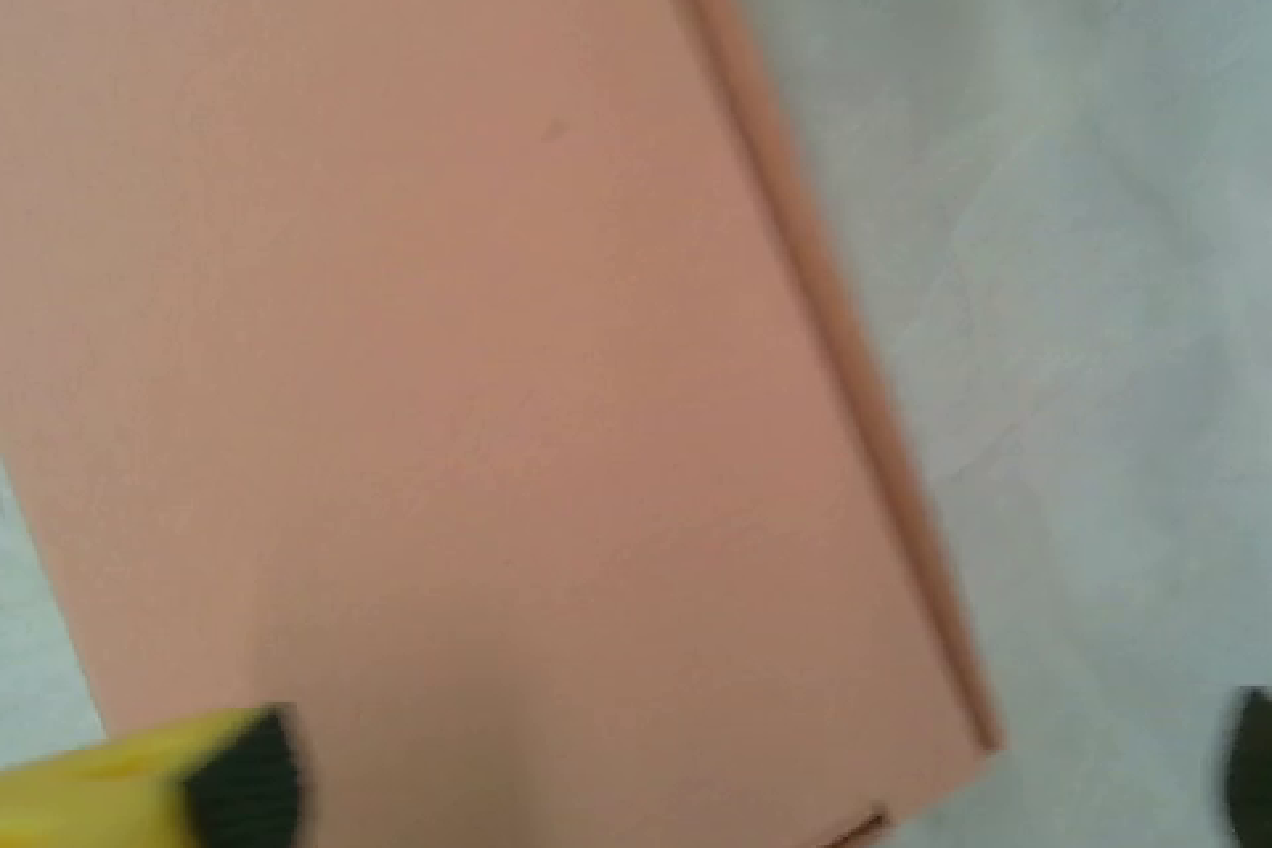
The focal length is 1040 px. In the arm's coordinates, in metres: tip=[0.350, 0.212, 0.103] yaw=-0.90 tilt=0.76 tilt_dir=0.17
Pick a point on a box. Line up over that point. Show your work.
Box: pixel (377, 247)
Spot straight below the gripper: (617, 707)
Error right in the picture: about -0.033 m
Error up in the picture: about 0.058 m
Picture right, in the arm's axes = (cos(yaw), sin(yaw)) = (cos(-0.90), sin(-0.90)) = (0.622, -0.783)
Picture up, in the arm's axes = (-sin(yaw), cos(yaw)) = (0.783, 0.622)
Move = error right * picture right + error up * picture up = -0.033 * (0.622, -0.783) + 0.058 * (0.783, 0.622) = (0.025, 0.062) m
Target = tip + move = (0.350, 0.212) + (0.025, 0.062) = (0.375, 0.274) m
Distance to move = sqrt(0.025^2 + 0.062^2) = 0.067 m
Lined up before the move (within 0.02 m)? 0.067 >= 0.02, so no
